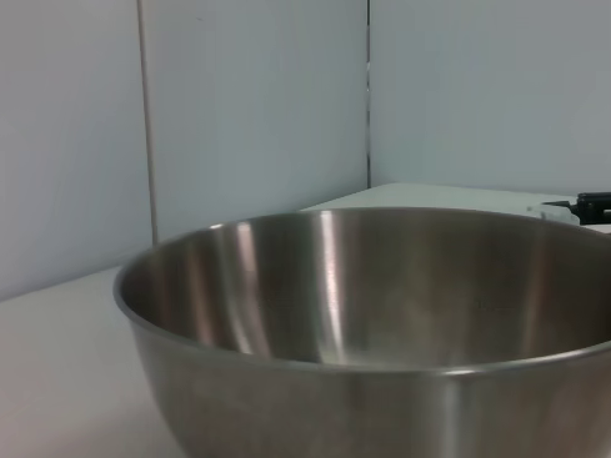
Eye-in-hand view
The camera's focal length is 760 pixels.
Under 1000 millimetres from the camera, pixel (121, 112)? (Y/N)

Y

Depth to pixel (111, 413), please. A rough figure will do.

About 387 millimetres

Which one is more in the foreground, pixel (466, 348) or pixel (239, 97)?

Pixel (466, 348)

please estimate depth for pixel (394, 68)
A rough figure will do.

About 963 millimetres

What's the length of the vector from pixel (314, 81) to pixel (466, 348)? A rough figure will do.

About 544 millimetres

How much is the distance from pixel (121, 112) to pixel (394, 68)? A rough figure will do.

About 430 millimetres

